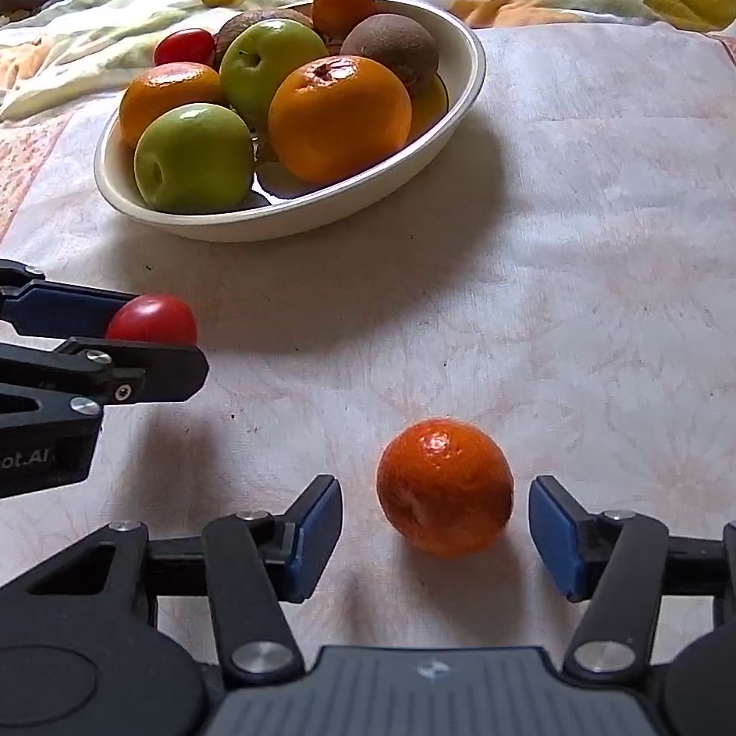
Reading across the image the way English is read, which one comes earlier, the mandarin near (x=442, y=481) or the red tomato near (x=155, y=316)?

The red tomato

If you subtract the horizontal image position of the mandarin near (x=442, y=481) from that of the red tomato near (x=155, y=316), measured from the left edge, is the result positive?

No

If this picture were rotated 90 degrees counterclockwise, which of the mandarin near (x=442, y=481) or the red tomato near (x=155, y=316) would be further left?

The red tomato

